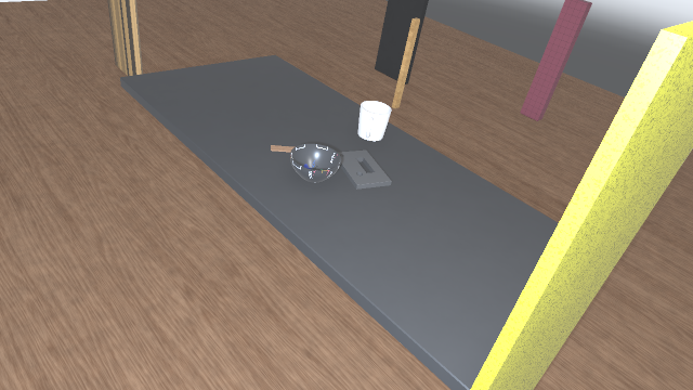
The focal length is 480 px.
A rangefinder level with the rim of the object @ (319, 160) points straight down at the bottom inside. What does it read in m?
around 0.048 metres
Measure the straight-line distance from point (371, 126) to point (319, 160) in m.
around 0.204 metres
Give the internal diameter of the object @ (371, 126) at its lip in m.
around 0.079 metres
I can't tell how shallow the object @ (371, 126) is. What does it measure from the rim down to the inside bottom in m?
around 0.073 metres
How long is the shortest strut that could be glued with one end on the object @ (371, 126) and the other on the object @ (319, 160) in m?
around 0.154 metres
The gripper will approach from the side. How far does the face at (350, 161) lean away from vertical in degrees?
around 90°
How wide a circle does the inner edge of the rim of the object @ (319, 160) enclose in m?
around 0.110 metres
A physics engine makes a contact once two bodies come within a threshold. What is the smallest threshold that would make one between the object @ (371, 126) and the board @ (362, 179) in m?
around 0.047 metres
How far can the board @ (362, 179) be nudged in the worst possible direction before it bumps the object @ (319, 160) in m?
around 0.032 metres
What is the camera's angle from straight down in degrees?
around 55°
